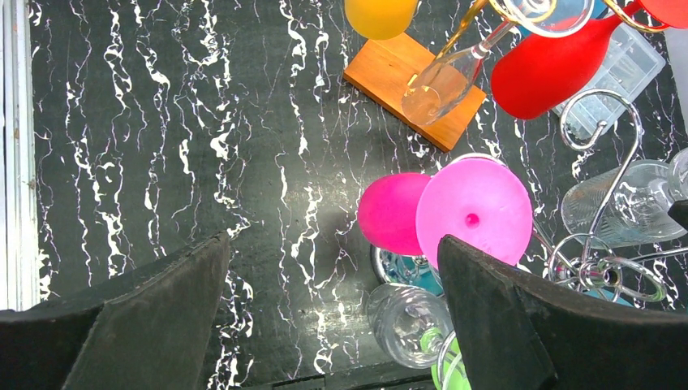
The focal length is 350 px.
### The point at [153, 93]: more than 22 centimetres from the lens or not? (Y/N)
Y.

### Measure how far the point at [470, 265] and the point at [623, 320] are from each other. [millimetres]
Roughly 58 millimetres.

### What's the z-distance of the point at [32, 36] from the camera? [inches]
Roughly 20.2 inches.

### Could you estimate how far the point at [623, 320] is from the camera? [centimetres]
Roughly 5.7 centimetres.

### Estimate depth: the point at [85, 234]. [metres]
Roughly 0.492 metres.

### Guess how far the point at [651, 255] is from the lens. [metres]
Roughly 0.577 metres.

